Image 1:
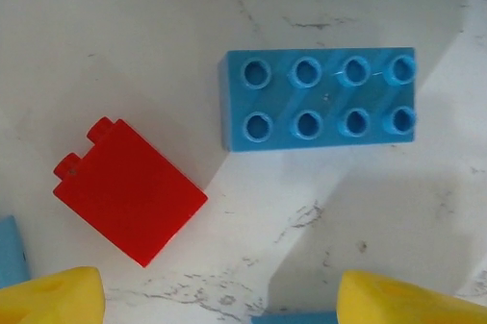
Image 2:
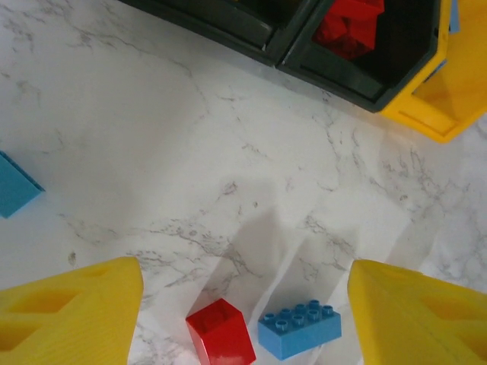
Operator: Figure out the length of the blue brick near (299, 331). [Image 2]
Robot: Around 7.1 cm
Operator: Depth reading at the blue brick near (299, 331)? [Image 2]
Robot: Around 22.5 cm
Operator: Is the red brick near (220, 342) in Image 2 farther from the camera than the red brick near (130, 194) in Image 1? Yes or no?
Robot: Yes
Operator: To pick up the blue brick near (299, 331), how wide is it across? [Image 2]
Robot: Around 3.9 cm
